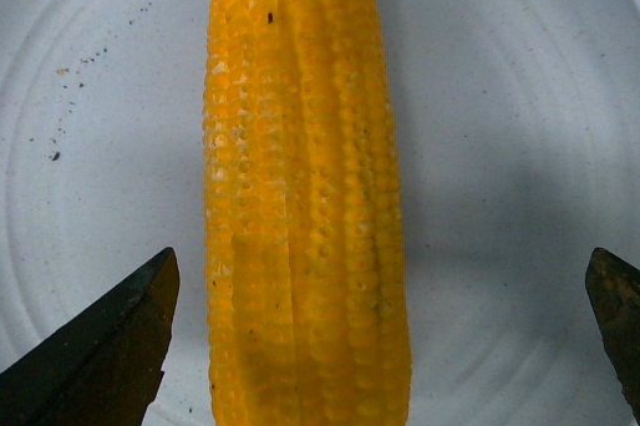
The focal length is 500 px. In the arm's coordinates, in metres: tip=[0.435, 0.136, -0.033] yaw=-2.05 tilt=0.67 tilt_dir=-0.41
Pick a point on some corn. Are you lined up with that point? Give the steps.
Corn: at (310, 354)
Spot straight below the gripper: (369, 257)
Offset right in the image ≈ -0.012 m
Offset up in the image ≈ -0.020 m
Image right, in the arm's axes = (cos(yaw), sin(yaw)) = (cos(-2.05), sin(-2.05)) = (-0.461, -0.887)
Image up, in the arm's axes = (-sin(yaw), cos(yaw)) = (0.887, -0.461)
Move = offset right · image right + offset up · image up = -0.012 · (-0.461, -0.887) + (-0.020) · (0.887, -0.461) = (-0.012, 0.020) m
Target = tip + move = (0.435, 0.136) + (-0.012, 0.020) = (0.423, 0.156) m
Length of the move = √((-0.012)² + 0.020²) = 0.023 m
Lined up (within 0.02 m)? 0.023 ≥ 0.02, so no
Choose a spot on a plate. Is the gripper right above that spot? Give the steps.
Plate: at (545, 137)
Spot straight below the gripper: (369, 257)
Offset right in the image ≈ 0.053 m
Offset up in the image ≈ 0.033 m
Image right, in the arm's axes = (cos(yaw), sin(yaw)) = (cos(-2.05), sin(-2.05)) = (-0.461, -0.887)
Image up, in the arm's axes = (-sin(yaw), cos(yaw)) = (0.887, -0.461)
Move = offset right · image right + offset up · image up = 0.053 · (-0.461, -0.887) + 0.033 · (0.887, -0.461) = (0.005, -0.062) m
Target = tip + move = (0.435, 0.136) + (0.005, -0.062) = (0.440, 0.074) m
Length of the move = √(0.005² + (-0.062)²) = 0.062 m
Lined up (within 0.02 m)? 0.062 ≥ 0.02, so no
